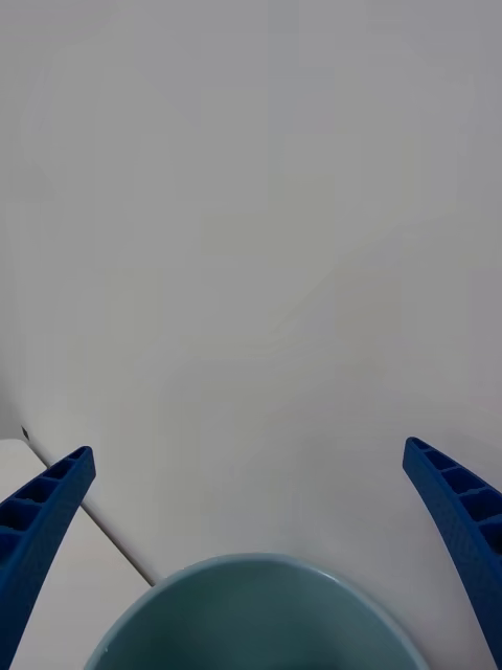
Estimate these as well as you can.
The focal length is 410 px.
Along the camera's viewing axis, the spot at pixel (323, 429) is 22 centimeters out.
The distance from the camera to the spot at pixel (267, 158) comes out to 20 centimeters.
Going straight from the spot at pixel (346, 437) to the spot at pixel (387, 349) covers 6 centimeters.
In this image, the depth of the spot at pixel (346, 437) is roughly 21 centimeters.
The camera sees the spot at pixel (286, 32) at a depth of 17 centimeters.
When the spot at pixel (59, 302) and the spot at pixel (387, 349) are compared by camera distance, the farther is the spot at pixel (59, 302).
Seen from the camera, the spot at pixel (468, 366) lies at a depth of 16 centimeters.
